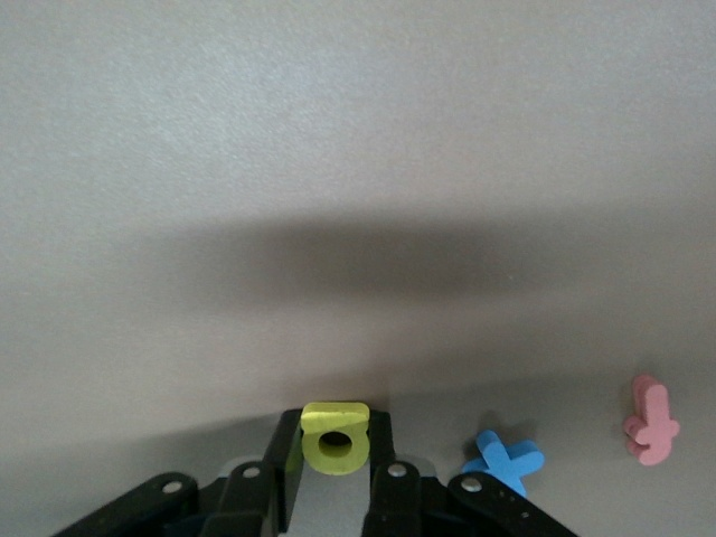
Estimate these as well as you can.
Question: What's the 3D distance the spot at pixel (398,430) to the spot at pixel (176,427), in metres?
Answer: approximately 0.079 m

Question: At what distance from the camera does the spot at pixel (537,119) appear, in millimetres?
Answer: approximately 140 mm

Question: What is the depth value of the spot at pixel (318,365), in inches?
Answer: approximately 5.9 in

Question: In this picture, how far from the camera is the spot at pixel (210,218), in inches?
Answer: approximately 5.4 in

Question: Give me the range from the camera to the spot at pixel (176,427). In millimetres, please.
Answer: approximately 152 mm

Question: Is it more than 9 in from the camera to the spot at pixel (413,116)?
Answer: nope

